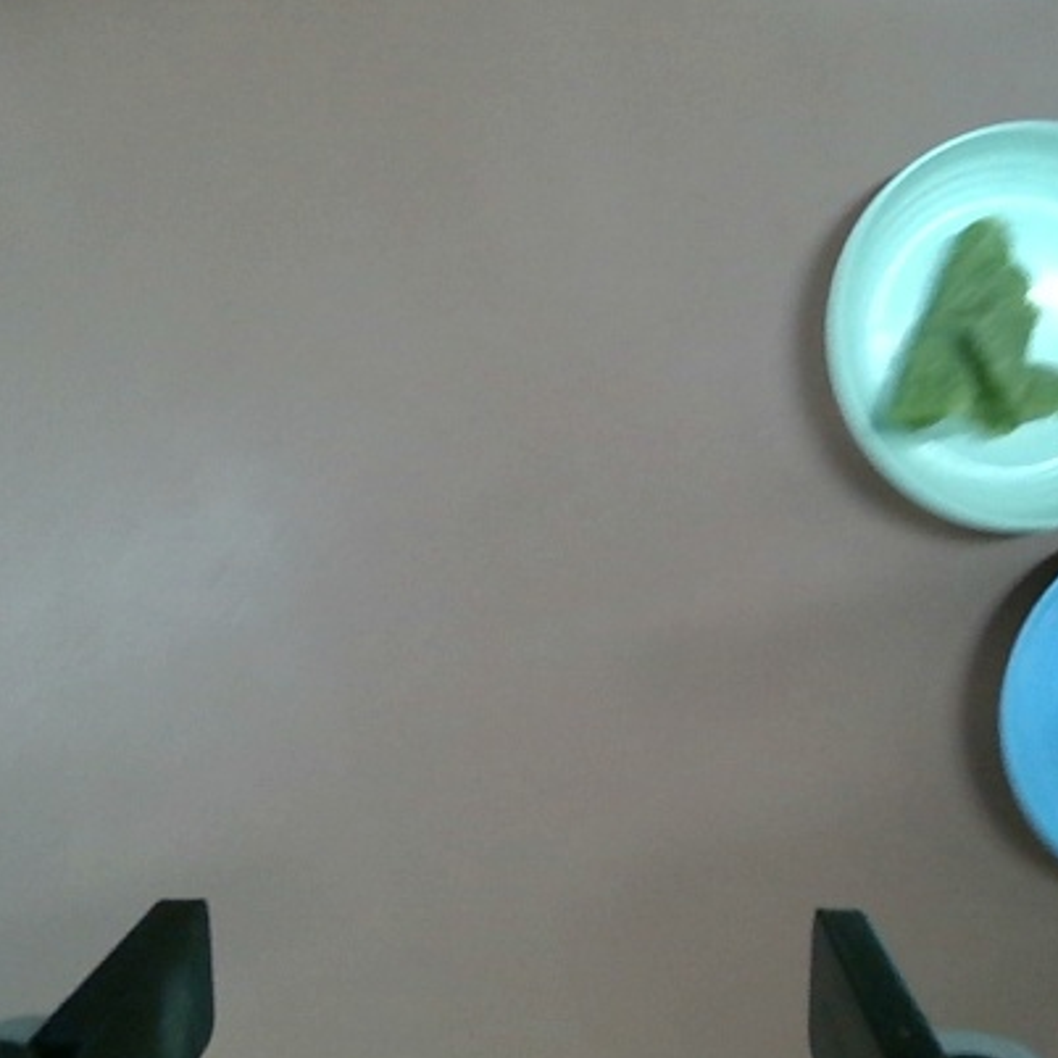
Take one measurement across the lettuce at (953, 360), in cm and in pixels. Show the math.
True size ≈ 9.0 cm
Opposite edges: (882, 402), (1039, 310)
Size in pixels = √((1039 − 882)² + (402 − 310)²) = 182 px
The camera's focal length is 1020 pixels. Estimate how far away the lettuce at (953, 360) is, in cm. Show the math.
Depth = focal length × true size ÷ size in pixels = 1020 × 9.0 ÷ 182 = 50.4 cm
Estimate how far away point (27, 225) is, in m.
0.508
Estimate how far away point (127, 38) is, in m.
0.505
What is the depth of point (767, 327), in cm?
52.2
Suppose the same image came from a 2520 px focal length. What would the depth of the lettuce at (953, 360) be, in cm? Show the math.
Depth = focal length × true size ÷ size in pixels = 2520 × 9.0 ÷ 182 = 124.6 cm
